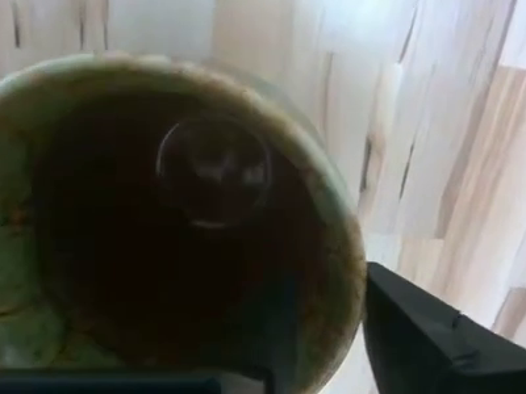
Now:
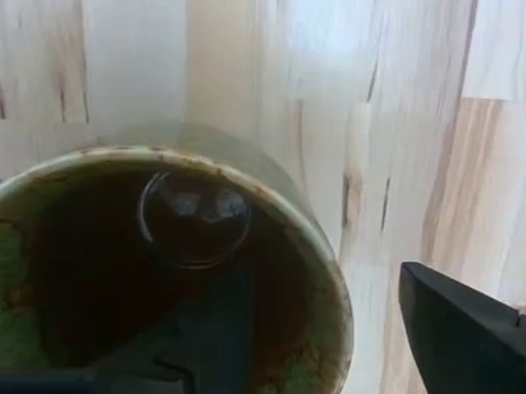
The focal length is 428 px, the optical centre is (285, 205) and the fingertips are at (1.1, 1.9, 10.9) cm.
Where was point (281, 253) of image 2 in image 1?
[297, 208]
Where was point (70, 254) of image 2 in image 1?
[83, 187]
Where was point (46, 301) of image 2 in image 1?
[48, 227]
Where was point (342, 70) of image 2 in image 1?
[377, 25]
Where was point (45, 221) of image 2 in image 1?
[54, 138]
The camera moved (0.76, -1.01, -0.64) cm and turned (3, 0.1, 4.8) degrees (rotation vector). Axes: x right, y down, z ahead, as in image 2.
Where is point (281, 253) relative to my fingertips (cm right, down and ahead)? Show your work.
Match in image 1: (297, 208)
Lens distortion: small
Without the rotation = (297, 208) rotated by (-3, -0.1, -4.8) degrees = (297, 229)
Shift in y = 229 − 253 = -24 px
Pixels from centre = 229 − 205 = 24 px
Depth = (focal length × move down − pixels from centre × move ahead) ÷ shift = (428 × (-1.01) − 24 × (-0.64)) ÷ (-24) = (-432.28 − (-15.36)) ÷ (-24) = -416.92 ÷ (-24) = 17.4 cm
Right of the camera = (x − centre x) × depth ÷ focal length = (281 − 285) × 17.4 ÷ 428 = -0.2 cm
Down from the camera = (y − centre y) × depth ÷ focal length = (253 − 205) × 17.4 ÷ 428 = 2.0 cm
Offset = (right, down, depth) − fingertips = (-0.2, 2.0, 17.4) − (1.1, 1.9, 10.9) = (-1.3, 0.1, 6.5) cm
Between the fingers? no
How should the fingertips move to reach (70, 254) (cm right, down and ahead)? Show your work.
Match in image 1: (83, 187)
Lens distortion: small
Without the rotation = (83, 187) rotated by (-3, -0.1, -4.8) degrees = (82, 226)
Shift in y = 226 − 254 = -28 px
Pixels from centre = 226 − 205 = 21 px
Depth = (focal length × move down − pixels from centre × move ahead) ÷ shift = (428 × (-1.01) − 21 × (-0.64)) ÷ (-28) = (-432.28 − (-13.44)) ÷ (-28) = -418.84 ÷ (-28) = 15.0 cm
Right of the camera = (x − centre x) × depth ÷ focal length = (70 − 285) × 15.0 ÷ 428 = -7.5 cm
Down from the camera = (y − centre y) × depth ÷ focal length = (254 − 205) × 15.0 ÷ 428 = 1.7 cm
Offset = (right, down, depth) − fingertips = (-7.5, 1.7, 15.0) − (1.1, 1.9, 10.9) = (-8.6, -0.2, 4.1) cm
Between the fingers? no
